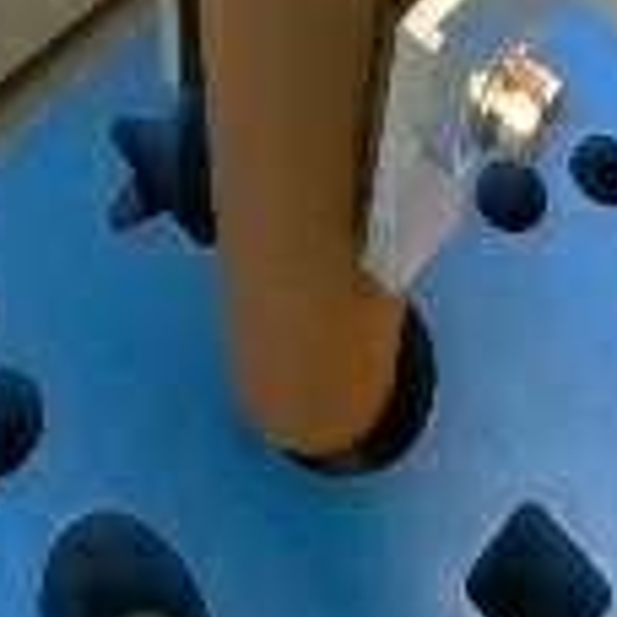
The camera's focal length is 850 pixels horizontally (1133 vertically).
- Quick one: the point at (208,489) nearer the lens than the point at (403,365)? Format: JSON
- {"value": true}
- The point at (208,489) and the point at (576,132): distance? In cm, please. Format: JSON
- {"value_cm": 12.3}
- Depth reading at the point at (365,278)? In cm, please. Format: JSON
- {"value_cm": 15.5}
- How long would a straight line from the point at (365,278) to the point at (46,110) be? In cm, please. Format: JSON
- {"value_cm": 12.7}
